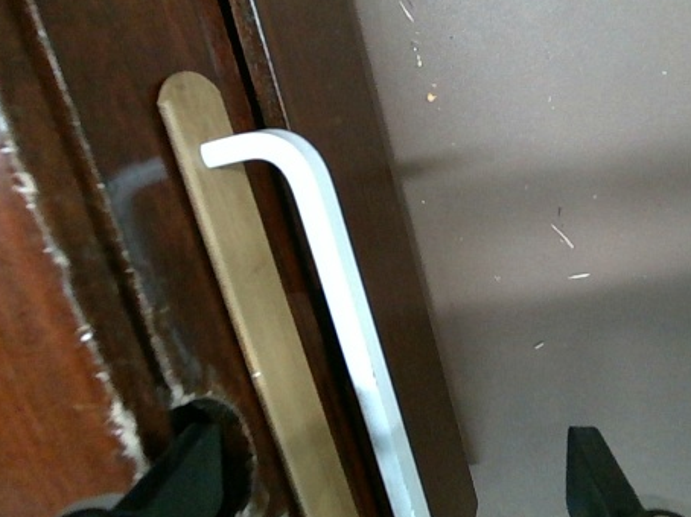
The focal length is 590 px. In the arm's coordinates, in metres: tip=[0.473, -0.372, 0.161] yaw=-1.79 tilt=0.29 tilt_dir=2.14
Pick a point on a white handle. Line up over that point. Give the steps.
White handle: pixel (280, 149)
Where the gripper would land: (407, 411)
Offset right in the picture ≈ -0.034 m
Offset up in the picture ≈ 0.079 m
Picture right, in the arm's axes = (cos(yaw), sin(yaw)) = (cos(-1.79), sin(-1.79)) = (-0.217, -0.976)
Picture up, in the arm's axes = (-sin(yaw), cos(yaw)) = (0.976, -0.217)
Move = offset right * picture right + offset up * picture up = -0.034 * (-0.217, -0.976) + 0.079 * (0.976, -0.217) = (0.084, 0.016) m
New position = tip + move = (0.473, -0.372) + (0.084, 0.016) = (0.557, -0.356) m
Length of the move = sqrt(0.084^2 + 0.016^2) = 0.086 m
Already lined up (within 0.02 m)? 0.086 >= 0.02, so no
